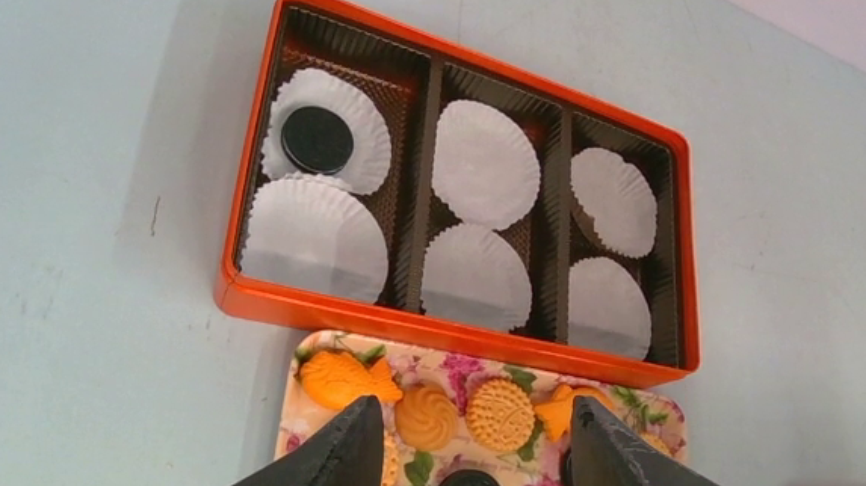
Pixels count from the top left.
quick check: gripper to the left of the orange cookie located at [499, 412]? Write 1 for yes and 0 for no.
1
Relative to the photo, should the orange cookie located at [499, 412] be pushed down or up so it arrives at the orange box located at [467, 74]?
Up
